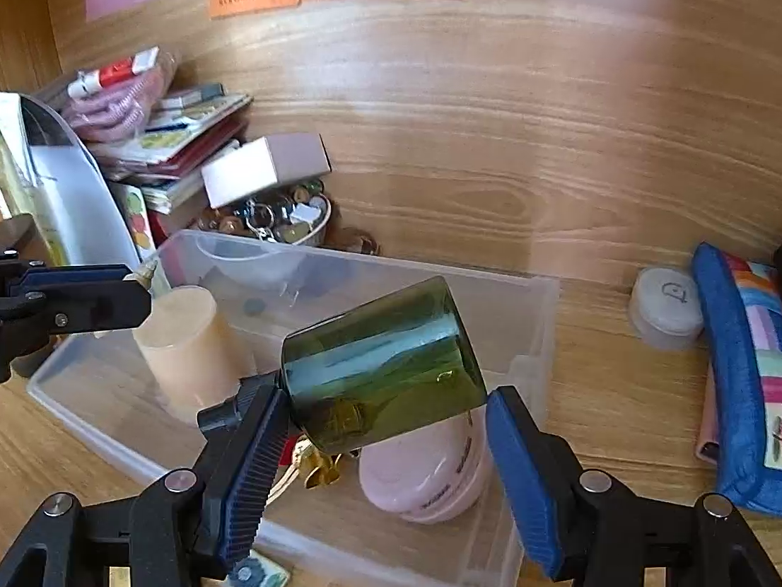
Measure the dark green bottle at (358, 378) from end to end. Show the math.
True size ≈ 5.2 cm
Opposite edges: (291, 404), (467, 337)
Size in the image = √((467 − 291)² + (404 − 337)²) = 188 px
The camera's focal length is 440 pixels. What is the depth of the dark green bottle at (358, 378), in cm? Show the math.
Depth = focal length × true size / size in the image = 440 × 5.2 / 188 = 12.2 cm
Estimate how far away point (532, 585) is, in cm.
16.5
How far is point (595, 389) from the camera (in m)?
0.251
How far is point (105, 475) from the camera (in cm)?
21.8
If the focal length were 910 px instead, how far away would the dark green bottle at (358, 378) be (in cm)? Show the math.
Depth = focal length × true size / size in the image = 910 × 5.2 / 188 = 25.2 cm
